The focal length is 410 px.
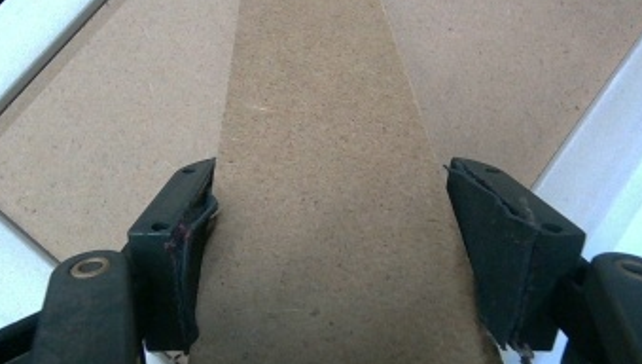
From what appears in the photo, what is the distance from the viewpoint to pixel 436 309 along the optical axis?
3.10 inches

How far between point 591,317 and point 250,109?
0.255 feet

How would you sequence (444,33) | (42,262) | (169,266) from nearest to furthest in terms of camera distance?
(169,266), (42,262), (444,33)

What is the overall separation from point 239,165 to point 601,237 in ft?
0.43

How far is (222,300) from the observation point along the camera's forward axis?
75mm

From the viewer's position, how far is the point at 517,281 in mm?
71

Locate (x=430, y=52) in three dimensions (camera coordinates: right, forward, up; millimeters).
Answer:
(47, 179, 56)

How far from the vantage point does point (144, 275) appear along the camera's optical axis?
68 mm

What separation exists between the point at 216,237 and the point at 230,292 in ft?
0.04

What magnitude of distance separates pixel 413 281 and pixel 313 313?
0.068 feet

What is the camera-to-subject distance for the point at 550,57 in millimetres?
174

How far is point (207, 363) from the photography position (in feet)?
0.23

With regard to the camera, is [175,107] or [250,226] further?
[175,107]

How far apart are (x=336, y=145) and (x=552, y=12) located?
143mm

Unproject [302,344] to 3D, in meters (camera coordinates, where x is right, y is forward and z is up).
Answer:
(-0.003, 0.072, -0.028)

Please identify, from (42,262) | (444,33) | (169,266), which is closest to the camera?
(169,266)

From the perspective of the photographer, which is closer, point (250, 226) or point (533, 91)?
point (250, 226)

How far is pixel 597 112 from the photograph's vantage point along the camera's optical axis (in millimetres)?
166

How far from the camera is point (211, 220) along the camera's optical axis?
0.273 feet

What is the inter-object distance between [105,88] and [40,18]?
0.04 meters

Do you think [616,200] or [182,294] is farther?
[616,200]

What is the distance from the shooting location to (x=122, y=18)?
171mm

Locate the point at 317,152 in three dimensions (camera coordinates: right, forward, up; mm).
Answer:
(-1, 94, 7)
